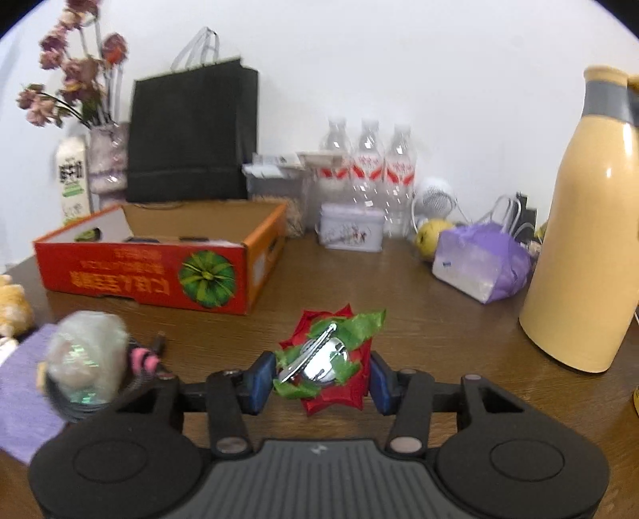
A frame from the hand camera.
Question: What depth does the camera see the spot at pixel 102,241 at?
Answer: Close to 39.8cm.

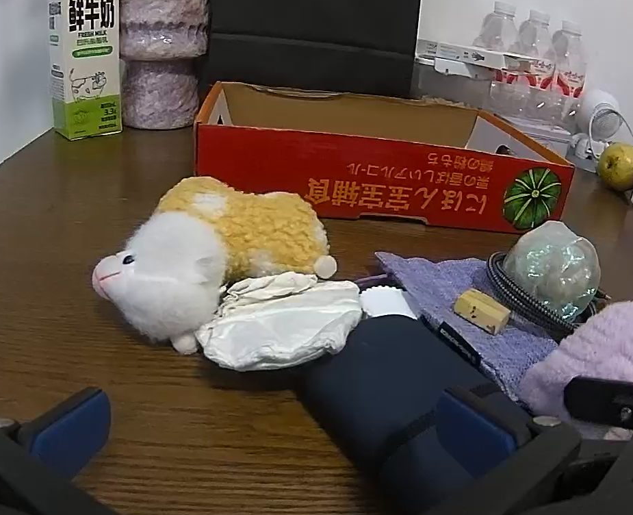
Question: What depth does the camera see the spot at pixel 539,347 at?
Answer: Close to 27.7cm.

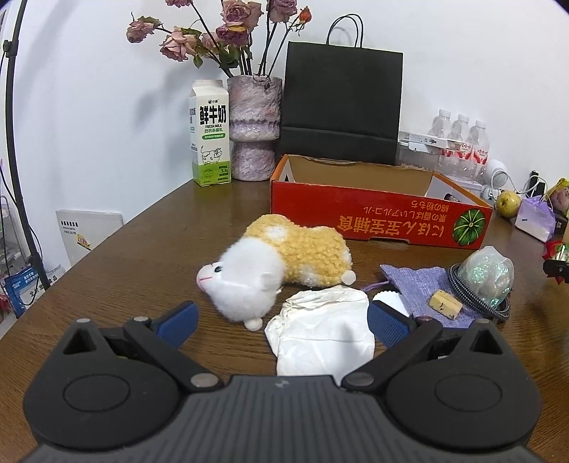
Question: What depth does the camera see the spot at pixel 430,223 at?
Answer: Close to 31.8cm.

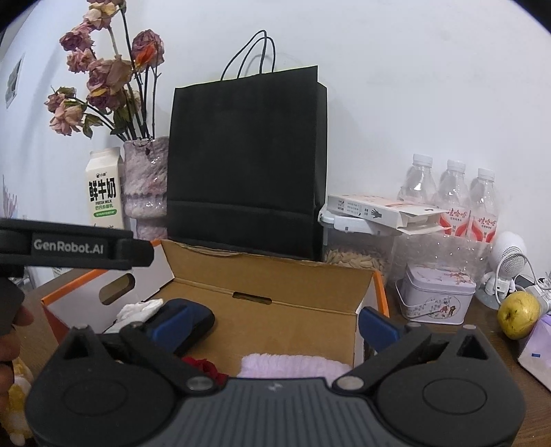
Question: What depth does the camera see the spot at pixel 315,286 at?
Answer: Close to 32.5cm.

